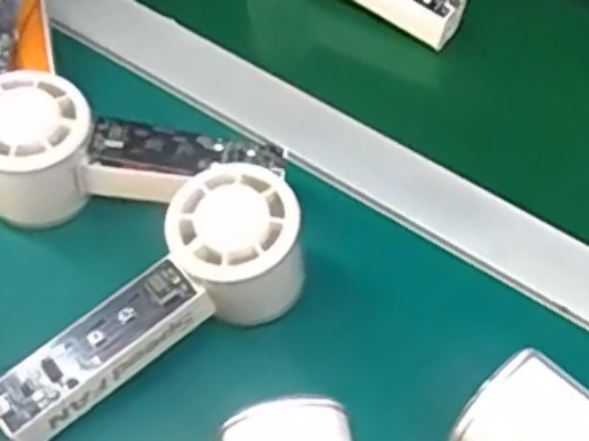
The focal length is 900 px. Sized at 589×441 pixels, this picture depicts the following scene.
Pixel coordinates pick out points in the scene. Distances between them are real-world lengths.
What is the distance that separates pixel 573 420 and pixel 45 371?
215mm

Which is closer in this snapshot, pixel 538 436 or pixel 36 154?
pixel 538 436

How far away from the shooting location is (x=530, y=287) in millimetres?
430

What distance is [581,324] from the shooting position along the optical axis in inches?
16.73

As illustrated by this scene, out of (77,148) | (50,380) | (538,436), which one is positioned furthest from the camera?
(77,148)

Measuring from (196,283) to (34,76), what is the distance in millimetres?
134

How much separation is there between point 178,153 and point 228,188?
5.2 cm

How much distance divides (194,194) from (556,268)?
0.18 meters

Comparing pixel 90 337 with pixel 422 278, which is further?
pixel 422 278

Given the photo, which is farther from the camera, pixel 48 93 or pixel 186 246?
pixel 48 93

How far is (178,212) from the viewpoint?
395 millimetres

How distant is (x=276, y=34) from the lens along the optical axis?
24.59 inches

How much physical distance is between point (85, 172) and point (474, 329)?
0.658 ft

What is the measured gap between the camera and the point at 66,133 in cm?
42.5

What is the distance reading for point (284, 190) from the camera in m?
0.40

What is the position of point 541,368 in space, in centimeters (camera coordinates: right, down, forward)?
(9.9, 5.9, 35.4)

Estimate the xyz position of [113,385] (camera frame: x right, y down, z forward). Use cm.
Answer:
(-7.7, 7.1, 39.7)

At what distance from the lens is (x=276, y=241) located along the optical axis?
38.4cm

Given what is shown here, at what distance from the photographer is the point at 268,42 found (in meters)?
0.64

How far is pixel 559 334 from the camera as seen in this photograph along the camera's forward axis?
1.385 ft

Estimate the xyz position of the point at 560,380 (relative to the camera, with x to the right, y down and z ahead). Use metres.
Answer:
(0.105, 0.064, 0.350)

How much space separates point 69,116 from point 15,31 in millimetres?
78

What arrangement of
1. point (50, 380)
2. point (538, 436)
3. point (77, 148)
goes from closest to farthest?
1. point (538, 436)
2. point (50, 380)
3. point (77, 148)
